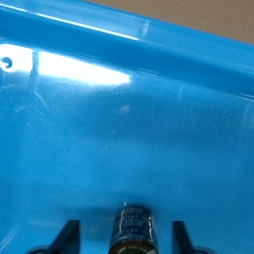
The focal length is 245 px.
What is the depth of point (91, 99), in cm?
15.8
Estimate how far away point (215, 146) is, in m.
0.165
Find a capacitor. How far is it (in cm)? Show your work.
Position in the image: (133, 244)
Edge pixels: (109, 244), (157, 244)
Span in the image = 157 - 109 = 48 px
Real span ≈ 2.8 cm
Depth = focal length · real span / span in the image = 245 · 2.8 / 48 = 14.3 cm
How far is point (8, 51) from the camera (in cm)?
15.0
